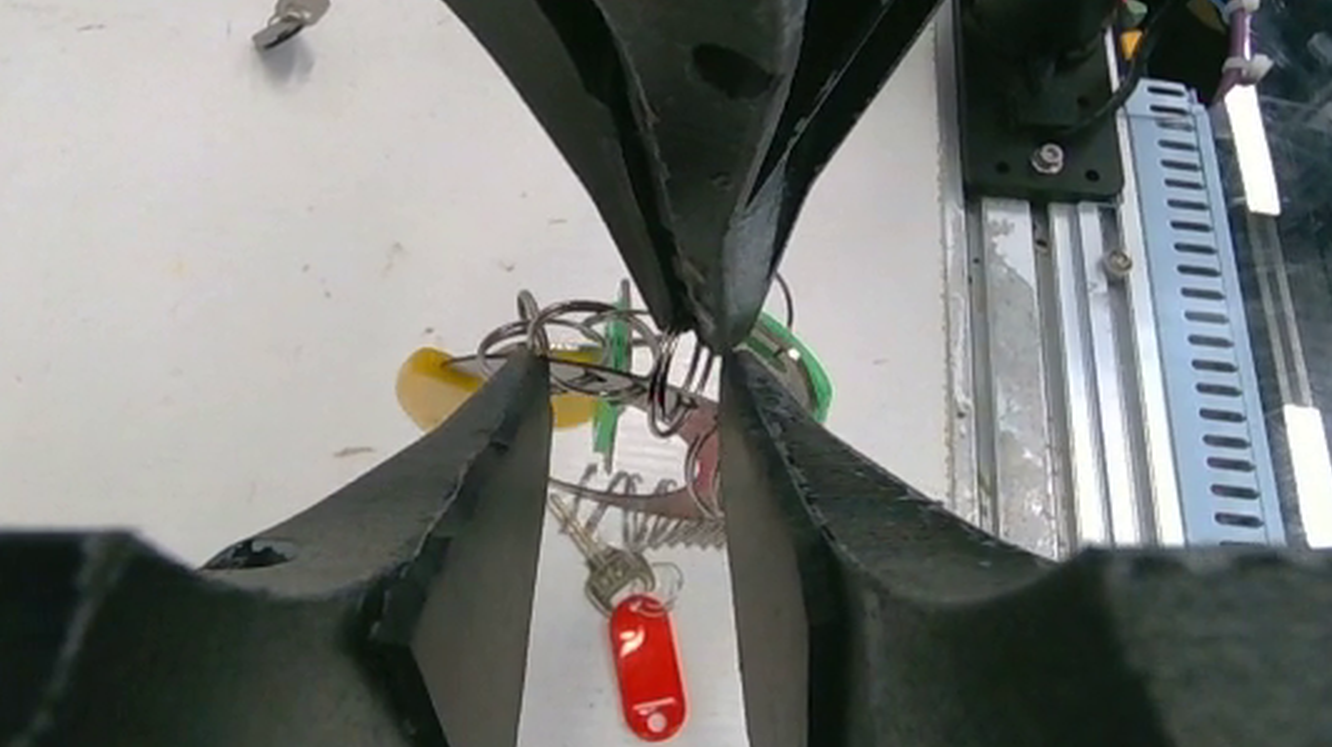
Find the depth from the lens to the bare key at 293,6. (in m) 0.484 m
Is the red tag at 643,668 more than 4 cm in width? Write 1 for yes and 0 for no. 0
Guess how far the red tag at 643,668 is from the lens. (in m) 0.343 m
